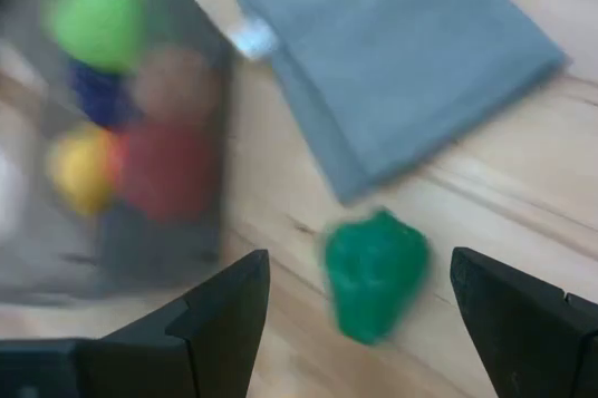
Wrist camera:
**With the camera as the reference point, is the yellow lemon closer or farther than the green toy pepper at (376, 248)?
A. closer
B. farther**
B. farther

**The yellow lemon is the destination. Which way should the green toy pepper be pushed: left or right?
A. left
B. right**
A. left

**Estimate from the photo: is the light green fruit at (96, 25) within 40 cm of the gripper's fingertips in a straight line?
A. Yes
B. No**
A. Yes

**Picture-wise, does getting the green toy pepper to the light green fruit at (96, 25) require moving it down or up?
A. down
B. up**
B. up

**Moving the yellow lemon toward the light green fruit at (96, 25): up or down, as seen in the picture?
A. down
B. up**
B. up

